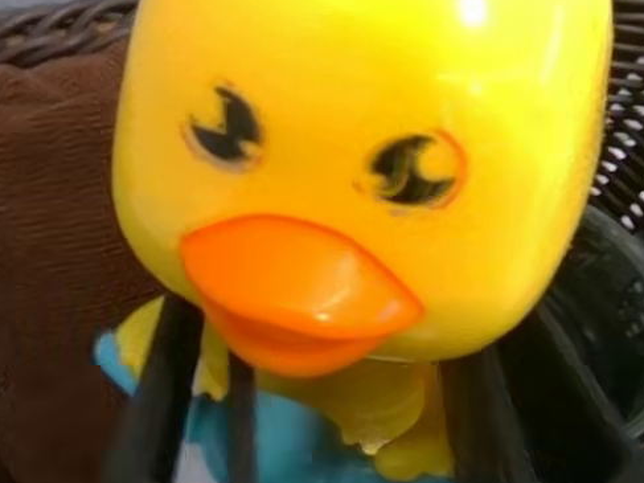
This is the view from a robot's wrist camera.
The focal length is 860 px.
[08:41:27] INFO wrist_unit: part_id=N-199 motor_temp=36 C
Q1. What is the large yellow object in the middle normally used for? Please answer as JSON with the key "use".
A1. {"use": "playing"}

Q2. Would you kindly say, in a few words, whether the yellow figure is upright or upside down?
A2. It is upright.

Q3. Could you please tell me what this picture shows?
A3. A shiny yellow toy duck with an orange beak is seen close up behind dark gripper fingers, with brown fabric and dark woven material around it.

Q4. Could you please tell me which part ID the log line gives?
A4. The part ID in the log line is N-199.

Q5. How far into the scene is pixel (17, 230), counting from the camera?
A5. Roughly 19.0 cm

Q6. depth of pixel (427, 426)
A6. Roughly 13.1 cm

Q7. Compared with the duck near (356, 91), is pixel (62, 181) farther from the camera?
A7. Yes

